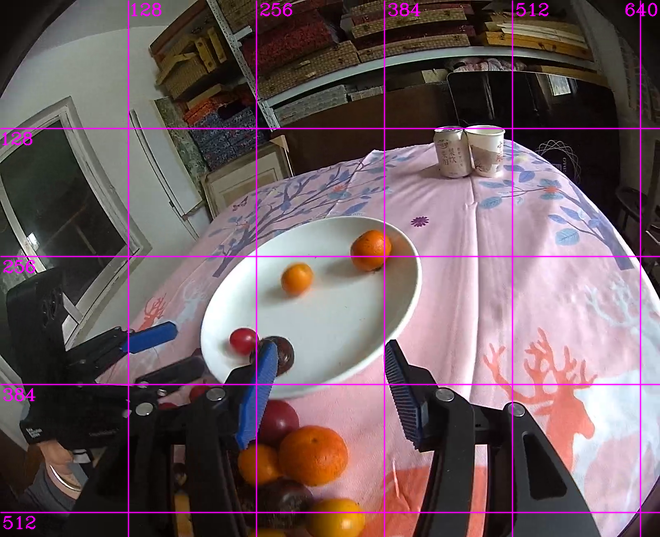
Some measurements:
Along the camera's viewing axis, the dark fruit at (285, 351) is 0.218 m out.
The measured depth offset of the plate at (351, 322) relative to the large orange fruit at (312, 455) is 0.112 m.
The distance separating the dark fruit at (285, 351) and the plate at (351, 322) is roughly 0.070 m.
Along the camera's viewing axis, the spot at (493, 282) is 0.214 m out.
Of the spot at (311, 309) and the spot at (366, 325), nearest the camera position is the spot at (366, 325).
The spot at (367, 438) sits 0.162 m from the camera.
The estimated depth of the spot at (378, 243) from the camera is 0.258 m.
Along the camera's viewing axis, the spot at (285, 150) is 1.180 m out.
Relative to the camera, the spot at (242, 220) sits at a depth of 0.603 m.
